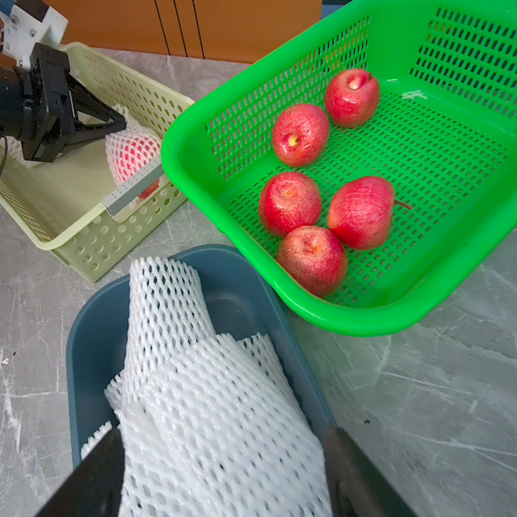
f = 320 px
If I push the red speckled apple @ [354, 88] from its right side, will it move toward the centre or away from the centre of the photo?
Toward the centre.
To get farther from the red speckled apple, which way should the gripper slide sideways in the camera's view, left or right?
Left.
